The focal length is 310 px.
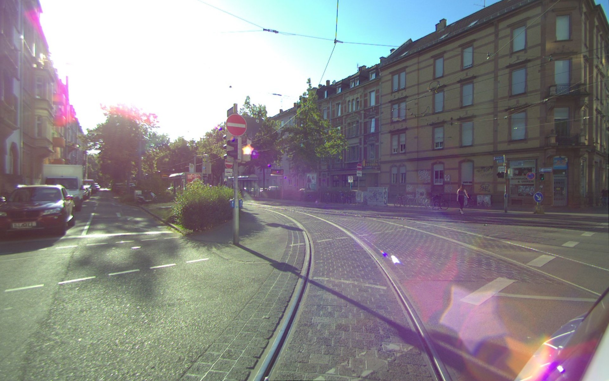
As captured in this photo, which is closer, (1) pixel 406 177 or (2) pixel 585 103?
(2) pixel 585 103

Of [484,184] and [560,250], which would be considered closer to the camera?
[560,250]

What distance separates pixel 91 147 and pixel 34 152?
13.6 meters

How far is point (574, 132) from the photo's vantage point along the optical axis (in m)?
25.0

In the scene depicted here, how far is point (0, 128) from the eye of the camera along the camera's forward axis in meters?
18.9

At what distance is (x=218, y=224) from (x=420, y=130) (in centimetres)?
2988

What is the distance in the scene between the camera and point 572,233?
9924mm

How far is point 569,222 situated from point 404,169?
2473 cm

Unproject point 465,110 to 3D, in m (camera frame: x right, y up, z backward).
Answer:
(16.44, 7.29, -31.28)

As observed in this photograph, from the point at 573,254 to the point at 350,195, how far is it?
23227mm

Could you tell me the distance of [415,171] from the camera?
36260 mm

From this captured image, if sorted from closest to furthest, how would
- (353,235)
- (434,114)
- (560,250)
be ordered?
(560,250)
(353,235)
(434,114)

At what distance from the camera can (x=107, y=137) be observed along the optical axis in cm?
4559

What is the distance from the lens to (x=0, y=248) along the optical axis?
26.4ft

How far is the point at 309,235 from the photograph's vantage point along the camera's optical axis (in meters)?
9.42

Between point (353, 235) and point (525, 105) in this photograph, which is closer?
point (353, 235)

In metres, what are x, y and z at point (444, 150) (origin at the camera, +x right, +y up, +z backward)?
(15.22, 3.67, -33.27)

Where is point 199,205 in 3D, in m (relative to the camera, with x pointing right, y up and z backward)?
(-3.67, -0.64, -11.46)

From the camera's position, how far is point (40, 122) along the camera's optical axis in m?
31.5

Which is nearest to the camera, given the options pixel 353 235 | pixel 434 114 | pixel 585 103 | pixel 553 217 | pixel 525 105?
pixel 353 235

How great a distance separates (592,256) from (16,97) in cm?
3619

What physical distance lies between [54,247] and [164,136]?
46.9 meters

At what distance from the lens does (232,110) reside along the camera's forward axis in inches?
339
